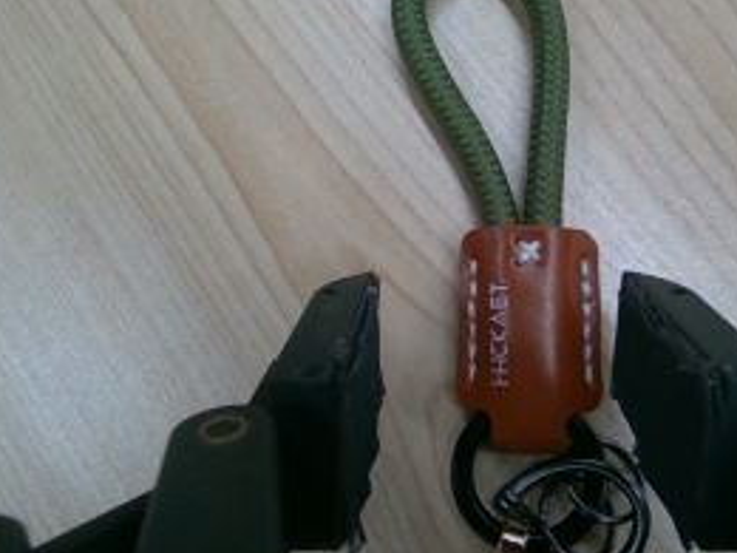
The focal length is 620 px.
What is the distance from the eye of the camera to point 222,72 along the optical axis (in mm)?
134

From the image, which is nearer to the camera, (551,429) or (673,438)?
(673,438)

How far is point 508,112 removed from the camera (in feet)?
0.402

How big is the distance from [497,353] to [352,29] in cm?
7.4

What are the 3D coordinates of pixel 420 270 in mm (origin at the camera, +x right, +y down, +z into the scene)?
(11, -1, 121)

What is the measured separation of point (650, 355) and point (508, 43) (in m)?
0.075

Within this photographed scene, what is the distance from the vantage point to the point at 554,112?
0.373 ft

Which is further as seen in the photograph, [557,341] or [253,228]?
[253,228]

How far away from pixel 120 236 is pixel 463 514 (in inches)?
3.44

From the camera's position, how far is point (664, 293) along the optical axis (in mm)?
82

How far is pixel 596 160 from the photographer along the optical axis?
0.118 meters

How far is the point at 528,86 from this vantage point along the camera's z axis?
0.123 metres

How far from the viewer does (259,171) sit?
0.129 metres

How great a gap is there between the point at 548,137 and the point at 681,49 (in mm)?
36

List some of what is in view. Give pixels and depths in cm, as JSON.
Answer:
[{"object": "keychain", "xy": [514, 299], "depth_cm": 10.6}]

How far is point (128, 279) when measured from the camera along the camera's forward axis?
131 millimetres

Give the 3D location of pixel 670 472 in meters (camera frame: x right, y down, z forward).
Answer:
(0.039, 0.025, 0.075)
